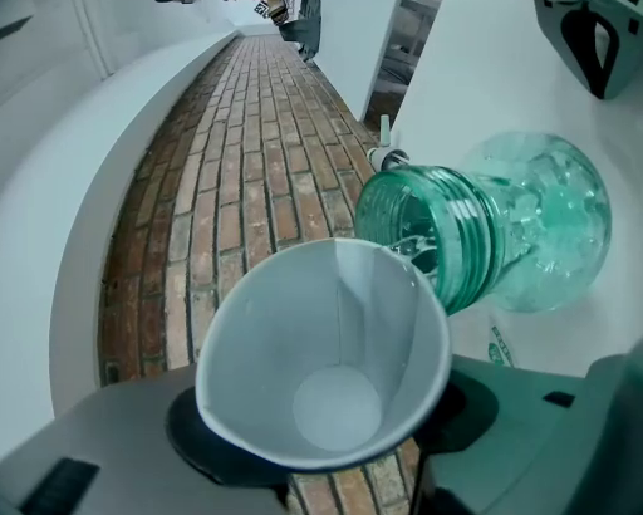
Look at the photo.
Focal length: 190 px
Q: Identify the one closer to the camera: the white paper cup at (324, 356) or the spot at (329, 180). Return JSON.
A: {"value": "white paper cup at (324, 356)"}
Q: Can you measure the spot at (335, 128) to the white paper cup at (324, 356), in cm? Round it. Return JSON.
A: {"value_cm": 66}
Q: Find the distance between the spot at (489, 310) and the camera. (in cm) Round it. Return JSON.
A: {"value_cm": 20}
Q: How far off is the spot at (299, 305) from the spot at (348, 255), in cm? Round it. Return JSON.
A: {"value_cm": 4}
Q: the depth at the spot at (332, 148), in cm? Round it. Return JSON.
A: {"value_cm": 50}
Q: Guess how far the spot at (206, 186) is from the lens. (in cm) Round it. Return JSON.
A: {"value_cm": 41}
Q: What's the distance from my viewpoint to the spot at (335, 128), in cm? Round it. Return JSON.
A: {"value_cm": 55}
